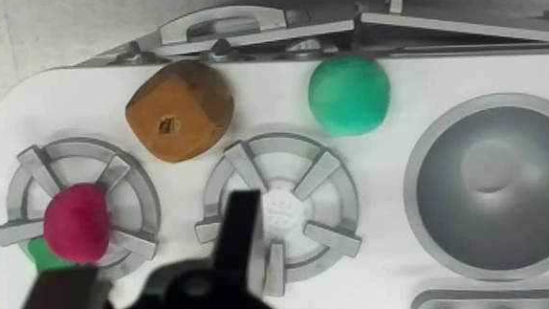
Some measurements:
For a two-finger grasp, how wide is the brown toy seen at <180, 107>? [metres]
Best guess: 0.081 m.

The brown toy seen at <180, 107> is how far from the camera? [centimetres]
I'd estimate 52.4 cm.

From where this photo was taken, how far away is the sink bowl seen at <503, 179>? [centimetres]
Close to 59.6 cm.

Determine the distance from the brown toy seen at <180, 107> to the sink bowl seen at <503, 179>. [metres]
Roughly 0.275 m in a straight line.

